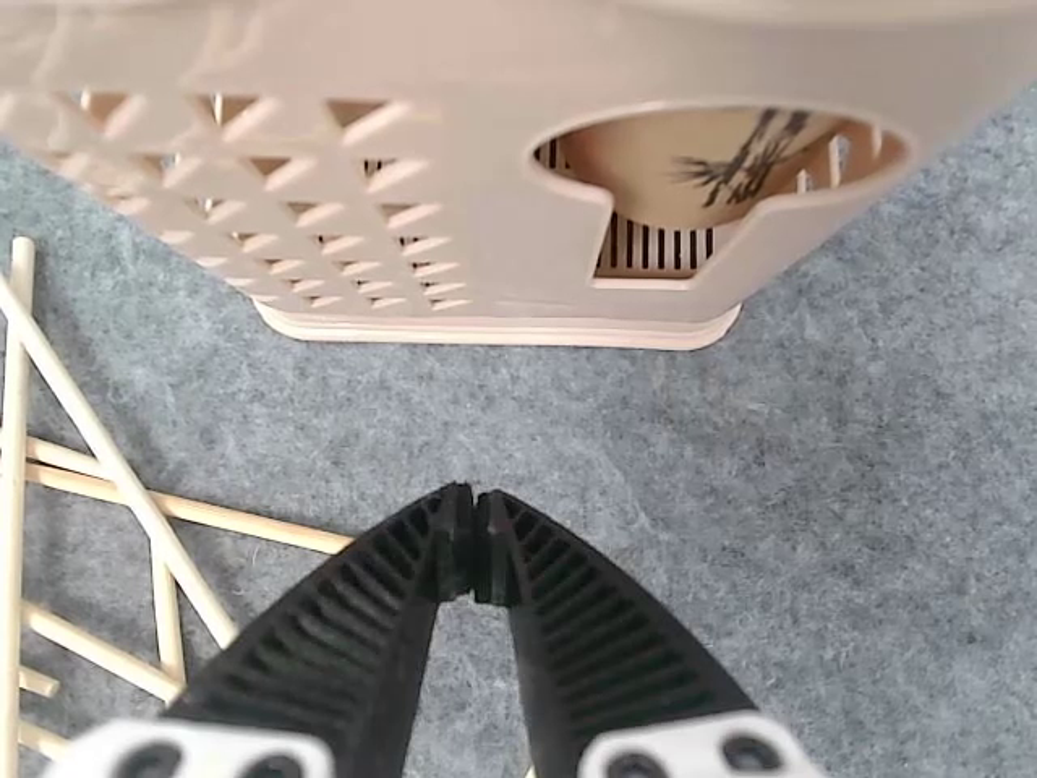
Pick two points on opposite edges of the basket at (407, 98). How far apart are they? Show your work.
Real size ≈ 12.3 cm
Edge pixels: (62, 175), (904, 175)
Size in pixels = 904 - 62 = 842 px
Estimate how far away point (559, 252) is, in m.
0.138
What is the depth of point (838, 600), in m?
0.204
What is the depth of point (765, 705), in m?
0.200
